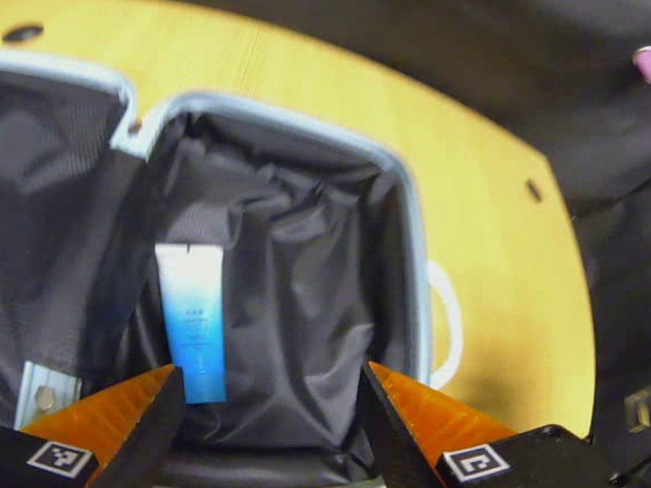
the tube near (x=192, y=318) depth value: 22cm.
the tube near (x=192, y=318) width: 4cm.
